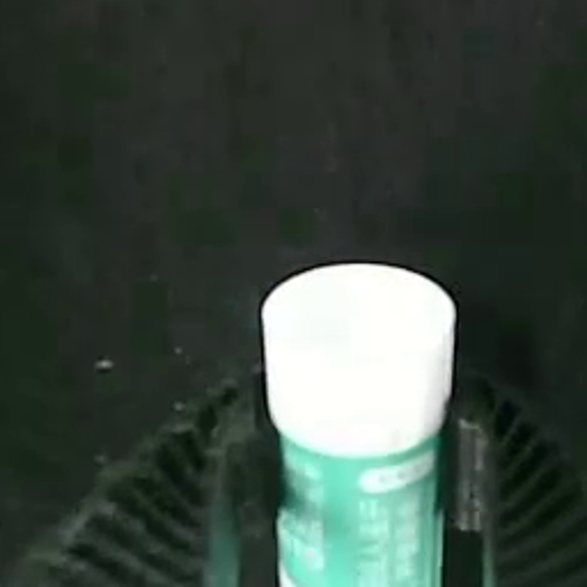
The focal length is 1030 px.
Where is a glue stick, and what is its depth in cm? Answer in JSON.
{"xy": [356, 333], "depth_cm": 11.4}
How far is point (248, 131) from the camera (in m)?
0.125
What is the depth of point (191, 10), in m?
0.121
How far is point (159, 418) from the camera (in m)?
0.137
